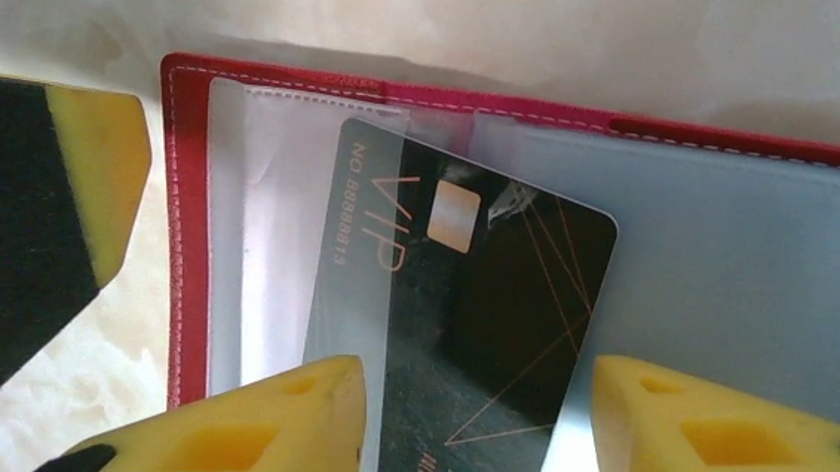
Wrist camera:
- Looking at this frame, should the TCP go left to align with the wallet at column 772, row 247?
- No.
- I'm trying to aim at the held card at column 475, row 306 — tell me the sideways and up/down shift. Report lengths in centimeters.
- Left: 0.0 cm / up: 0.4 cm.
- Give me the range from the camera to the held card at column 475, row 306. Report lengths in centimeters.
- Approx. 10.4 cm.
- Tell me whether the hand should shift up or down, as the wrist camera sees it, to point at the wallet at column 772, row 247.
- Up.
